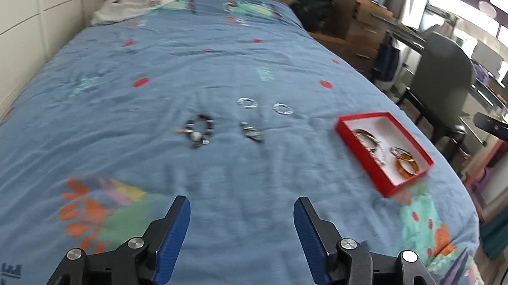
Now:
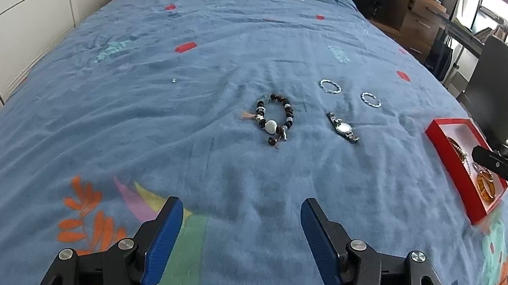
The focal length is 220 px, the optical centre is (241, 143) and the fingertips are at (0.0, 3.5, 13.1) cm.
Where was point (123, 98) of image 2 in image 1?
[97, 125]
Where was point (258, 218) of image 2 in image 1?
[185, 193]
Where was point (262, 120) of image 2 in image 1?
[190, 132]
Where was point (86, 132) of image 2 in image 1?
[72, 149]
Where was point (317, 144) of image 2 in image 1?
[228, 146]
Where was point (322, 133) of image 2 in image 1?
[233, 138]
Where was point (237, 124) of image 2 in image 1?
[172, 137]
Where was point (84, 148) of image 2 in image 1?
[72, 160]
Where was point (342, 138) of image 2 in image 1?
[249, 140]
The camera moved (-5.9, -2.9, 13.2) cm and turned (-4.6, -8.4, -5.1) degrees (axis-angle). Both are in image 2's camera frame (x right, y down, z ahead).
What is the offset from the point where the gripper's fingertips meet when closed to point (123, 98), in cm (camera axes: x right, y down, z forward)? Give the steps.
Same point in image 1: (97, 125)
Lens distortion: too large to triangulate
Depth ≈ 29.3 cm
Right of the camera ≈ -17.7 cm
Down from the camera ≈ -6.8 cm
Offset = (right, down, depth) - fingertips = (-17.7, -6.8, 29.3) - (0.0, 3.5, 13.1) = (-17.7, -10.3, 16.2) cm
If I closed now, would that point be between the fingertips? no
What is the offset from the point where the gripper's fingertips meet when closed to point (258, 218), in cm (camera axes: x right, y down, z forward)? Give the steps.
Same point in image 1: (185, 193)
Lens distortion: small
Corrected for the turn = (185, 193) rotated by (4.6, 8.4, 5.1) degrees = (216, 170)
Shift in y = 170 - 218 = -48 px
Pixels from centre = 170 - 143 = 27 px
Depth = (focal length × move down - pixels from centre × move ahead) / shift = (220 × (-2.9) - 27 × 13.2) / (-48) = (-638 - 356.4) / (-48) = -994.4 / (-48) = 20.7 cm
Right of the camera ≈ 1.7 cm
Down from the camera ≈ 7.4 cm
Offset = (right, down, depth) - fingertips = (1.7, 7.4, 20.7) - (0.0, 3.5, 13.1) = (1.7, 3.9, 7.6) cm
If I closed now, would that point be between the fingertips? no
